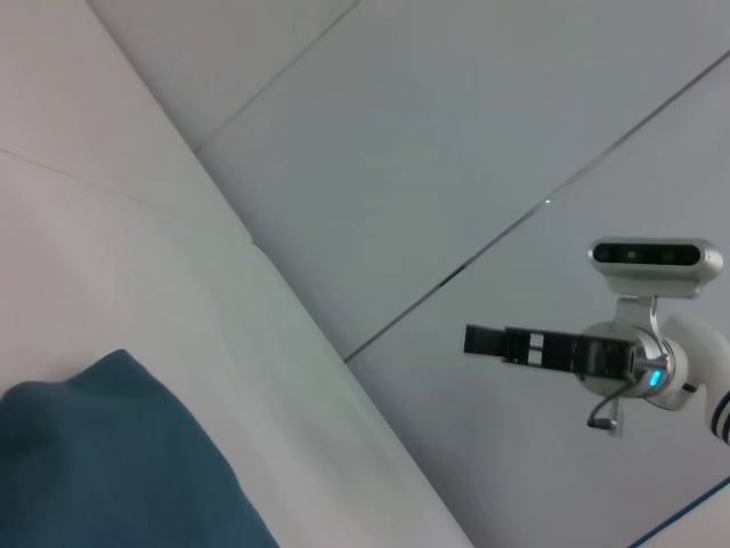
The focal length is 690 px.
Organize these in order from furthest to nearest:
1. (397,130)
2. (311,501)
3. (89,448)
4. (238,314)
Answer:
1. (397,130)
2. (238,314)
3. (311,501)
4. (89,448)

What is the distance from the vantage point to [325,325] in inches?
36.74

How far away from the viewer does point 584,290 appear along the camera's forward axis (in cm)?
84.3

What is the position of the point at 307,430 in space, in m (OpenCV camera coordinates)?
(-0.046, 0.140, 0.639)

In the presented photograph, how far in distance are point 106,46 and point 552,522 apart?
0.872 m

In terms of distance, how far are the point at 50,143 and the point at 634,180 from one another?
2.088 ft

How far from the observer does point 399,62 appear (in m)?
0.927

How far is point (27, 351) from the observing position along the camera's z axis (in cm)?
38.5

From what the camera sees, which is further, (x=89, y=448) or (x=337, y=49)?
(x=337, y=49)

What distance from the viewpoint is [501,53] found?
0.886 m

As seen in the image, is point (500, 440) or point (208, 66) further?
point (208, 66)

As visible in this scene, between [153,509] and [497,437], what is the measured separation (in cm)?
63.1

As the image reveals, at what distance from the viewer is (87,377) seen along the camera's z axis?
1.198 ft

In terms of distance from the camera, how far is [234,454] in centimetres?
49.7

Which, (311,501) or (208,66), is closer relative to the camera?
(311,501)

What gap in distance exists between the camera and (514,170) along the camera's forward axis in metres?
0.874

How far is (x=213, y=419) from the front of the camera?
506 mm

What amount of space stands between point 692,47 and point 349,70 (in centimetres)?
42.3

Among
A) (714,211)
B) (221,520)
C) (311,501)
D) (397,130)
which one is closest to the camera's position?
(221,520)

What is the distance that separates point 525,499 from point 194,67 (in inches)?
29.31

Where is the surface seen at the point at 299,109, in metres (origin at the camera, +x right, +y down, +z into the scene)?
(-0.081, -0.235, 0.967)

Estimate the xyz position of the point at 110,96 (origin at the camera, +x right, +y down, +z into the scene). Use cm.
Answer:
(-30.1, -22.1, 85.1)

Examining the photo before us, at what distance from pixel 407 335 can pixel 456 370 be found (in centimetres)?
7.7
